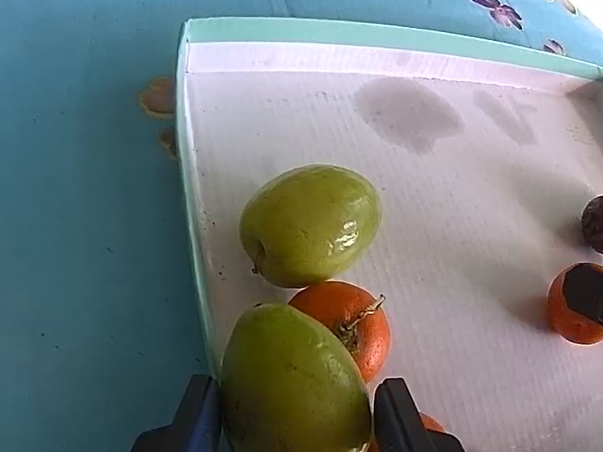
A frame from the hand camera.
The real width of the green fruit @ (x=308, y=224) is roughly 4.8 centimetres.
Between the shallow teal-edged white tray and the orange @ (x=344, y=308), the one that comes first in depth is the orange.
